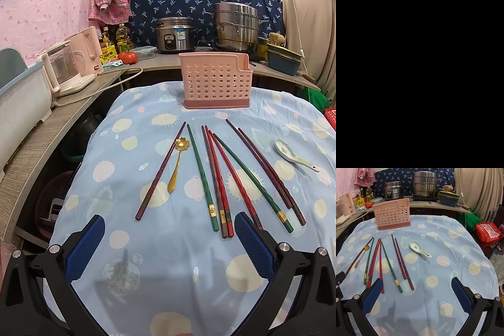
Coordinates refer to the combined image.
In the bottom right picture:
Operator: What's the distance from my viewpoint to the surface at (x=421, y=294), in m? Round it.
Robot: 0.20 meters.
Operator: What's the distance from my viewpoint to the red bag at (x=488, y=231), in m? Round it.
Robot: 0.72 meters.
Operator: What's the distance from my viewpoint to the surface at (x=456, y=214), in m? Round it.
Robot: 0.85 meters.
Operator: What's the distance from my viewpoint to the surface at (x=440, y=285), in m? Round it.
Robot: 0.21 meters.
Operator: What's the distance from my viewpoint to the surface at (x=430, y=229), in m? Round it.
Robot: 0.41 meters.
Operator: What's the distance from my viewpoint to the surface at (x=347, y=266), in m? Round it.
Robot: 0.24 meters.
